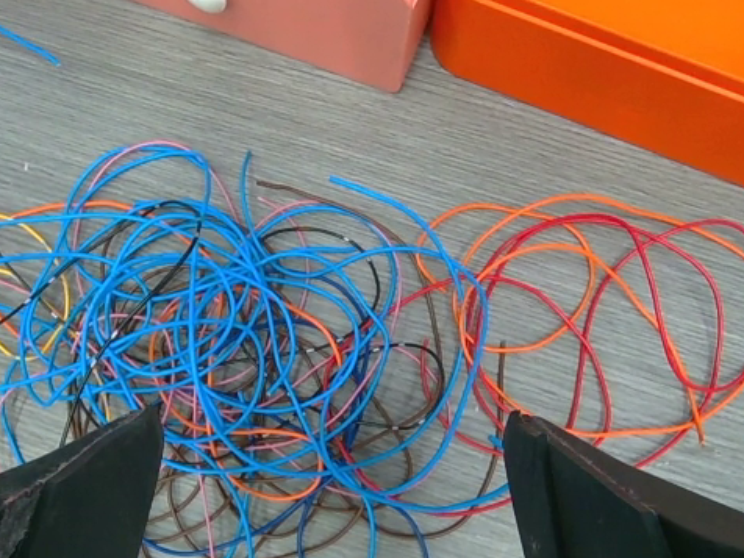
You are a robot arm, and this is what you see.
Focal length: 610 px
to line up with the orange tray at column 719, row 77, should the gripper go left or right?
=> right
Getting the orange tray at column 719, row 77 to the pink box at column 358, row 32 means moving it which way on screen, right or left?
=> left
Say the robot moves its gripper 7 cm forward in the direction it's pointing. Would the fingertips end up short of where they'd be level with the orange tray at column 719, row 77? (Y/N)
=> Y
